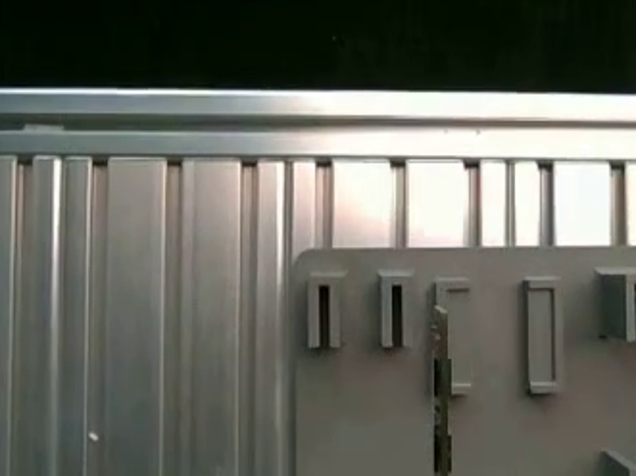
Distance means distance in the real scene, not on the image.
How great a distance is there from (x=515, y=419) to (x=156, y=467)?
0.620ft

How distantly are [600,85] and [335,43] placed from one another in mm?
419

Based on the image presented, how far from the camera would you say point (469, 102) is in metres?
0.402

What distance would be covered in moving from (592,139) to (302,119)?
15.6cm

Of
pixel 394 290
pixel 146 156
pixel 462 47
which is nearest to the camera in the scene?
pixel 394 290

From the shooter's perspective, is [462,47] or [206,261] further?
[462,47]

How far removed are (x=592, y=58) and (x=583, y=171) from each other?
0.853m

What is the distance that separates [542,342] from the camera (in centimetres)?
38.1

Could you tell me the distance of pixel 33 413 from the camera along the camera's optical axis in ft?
1.342

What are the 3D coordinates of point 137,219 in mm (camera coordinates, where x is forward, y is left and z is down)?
(411, 94, -10)

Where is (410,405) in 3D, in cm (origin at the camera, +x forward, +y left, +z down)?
(39.2, -4.8, 8.7)

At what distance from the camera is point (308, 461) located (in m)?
0.395

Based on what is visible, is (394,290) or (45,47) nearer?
(394,290)

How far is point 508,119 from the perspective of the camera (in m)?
0.402

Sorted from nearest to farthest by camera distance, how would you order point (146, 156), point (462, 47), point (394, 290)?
point (394, 290) → point (146, 156) → point (462, 47)

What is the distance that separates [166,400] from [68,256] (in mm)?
91

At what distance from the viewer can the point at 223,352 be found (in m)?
0.405

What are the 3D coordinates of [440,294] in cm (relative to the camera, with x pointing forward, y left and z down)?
(38.4, -6.3, 2.9)

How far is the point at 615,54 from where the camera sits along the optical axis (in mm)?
1162

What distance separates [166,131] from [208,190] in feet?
0.130

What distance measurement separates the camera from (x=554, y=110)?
40.0cm

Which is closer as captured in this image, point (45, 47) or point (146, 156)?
point (146, 156)

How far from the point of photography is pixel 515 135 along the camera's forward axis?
0.401 meters
